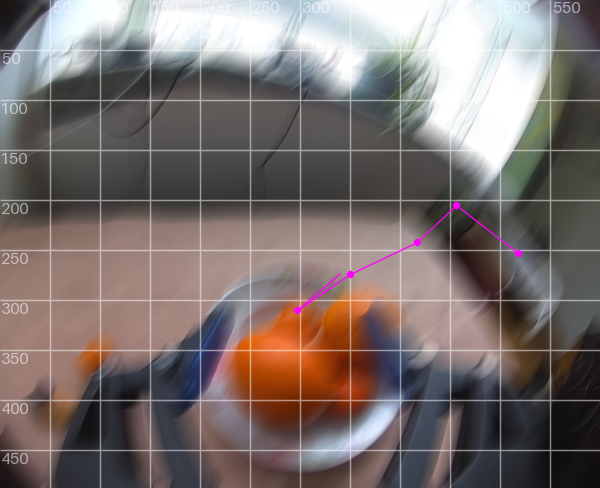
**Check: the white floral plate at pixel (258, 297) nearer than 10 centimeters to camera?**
no

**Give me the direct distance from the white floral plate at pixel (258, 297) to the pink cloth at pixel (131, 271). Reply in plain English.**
Somewhere around 14.1 centimeters.

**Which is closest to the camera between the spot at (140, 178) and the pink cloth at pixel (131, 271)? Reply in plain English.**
It looks like the pink cloth at pixel (131, 271) is nearer.

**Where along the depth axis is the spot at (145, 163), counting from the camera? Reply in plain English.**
Somewhere near 31.6 centimeters.

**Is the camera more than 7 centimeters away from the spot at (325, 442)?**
yes

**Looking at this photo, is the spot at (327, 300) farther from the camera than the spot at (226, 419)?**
yes

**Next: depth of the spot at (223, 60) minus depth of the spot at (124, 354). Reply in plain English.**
Around 12.1 centimeters, I think.

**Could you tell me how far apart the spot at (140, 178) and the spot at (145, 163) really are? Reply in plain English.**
About 3.1 centimeters apart.

